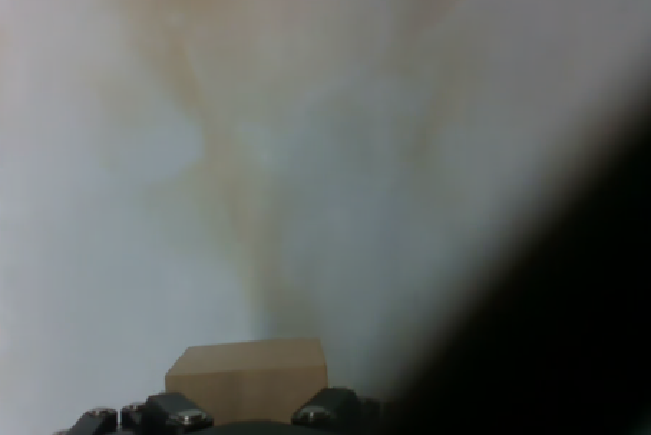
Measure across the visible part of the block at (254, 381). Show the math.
Real span ≈ 4.5 cm
Edge pixels: (167, 385), (327, 378)
Span in the image = √((327 - 167)² + (385 - 378)²) = 160 px
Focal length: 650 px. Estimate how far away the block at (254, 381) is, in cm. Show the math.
Depth = focal length × real span / span in the image = 650 × 4.5 / 160 = 18.3 cm
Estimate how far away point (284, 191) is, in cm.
32.8
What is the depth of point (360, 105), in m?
0.323
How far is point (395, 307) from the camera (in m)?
0.336
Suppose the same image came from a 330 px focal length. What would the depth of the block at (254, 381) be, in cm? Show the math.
Depth = focal length × real span / span in the image = 330 × 4.5 / 160 = 9.3 cm
